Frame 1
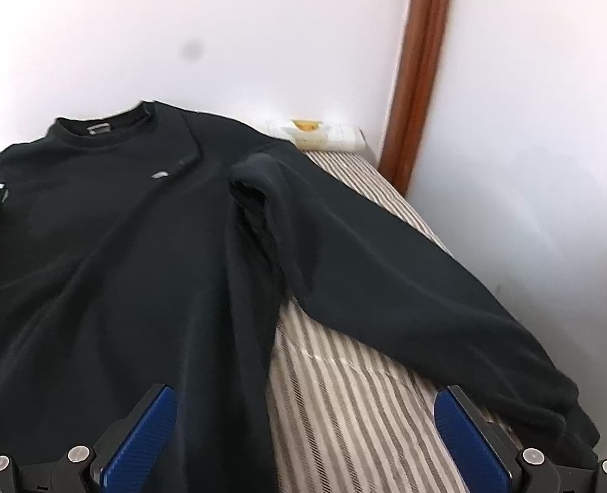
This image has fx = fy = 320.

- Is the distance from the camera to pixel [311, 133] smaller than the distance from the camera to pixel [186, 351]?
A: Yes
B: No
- B
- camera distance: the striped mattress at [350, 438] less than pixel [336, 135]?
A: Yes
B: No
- A
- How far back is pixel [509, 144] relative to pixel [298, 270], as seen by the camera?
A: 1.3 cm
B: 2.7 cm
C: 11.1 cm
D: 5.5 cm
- C
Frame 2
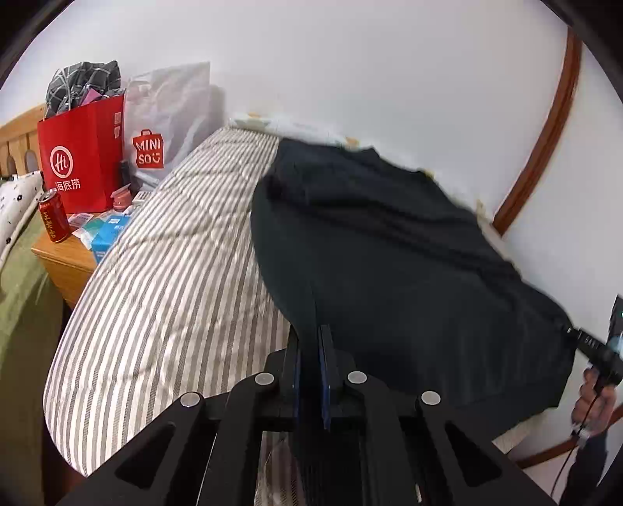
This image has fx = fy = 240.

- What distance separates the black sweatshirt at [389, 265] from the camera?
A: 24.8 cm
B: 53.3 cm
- A
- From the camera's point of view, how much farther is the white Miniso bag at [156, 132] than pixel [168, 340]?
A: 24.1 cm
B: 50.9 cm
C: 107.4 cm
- A
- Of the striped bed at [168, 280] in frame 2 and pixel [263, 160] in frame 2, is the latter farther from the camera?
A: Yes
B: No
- A
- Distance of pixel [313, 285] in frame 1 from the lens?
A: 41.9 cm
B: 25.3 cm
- B
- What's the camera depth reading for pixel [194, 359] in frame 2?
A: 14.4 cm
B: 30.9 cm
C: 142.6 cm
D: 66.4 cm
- A
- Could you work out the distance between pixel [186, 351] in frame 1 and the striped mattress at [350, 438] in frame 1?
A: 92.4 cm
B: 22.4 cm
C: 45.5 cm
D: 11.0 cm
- D
